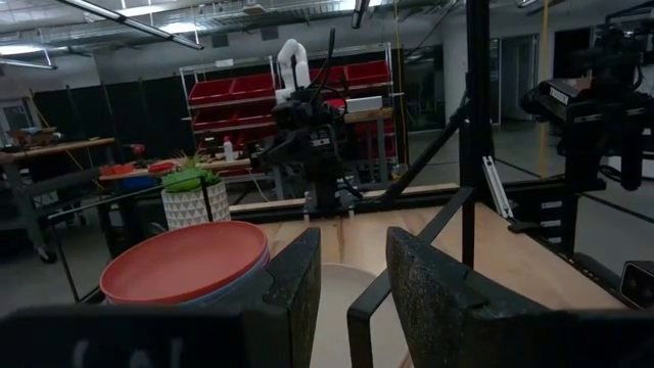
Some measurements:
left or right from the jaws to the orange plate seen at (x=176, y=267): left
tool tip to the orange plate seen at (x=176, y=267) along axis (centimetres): 27.7
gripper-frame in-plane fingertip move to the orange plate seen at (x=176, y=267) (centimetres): left 21.4 / down 19.3
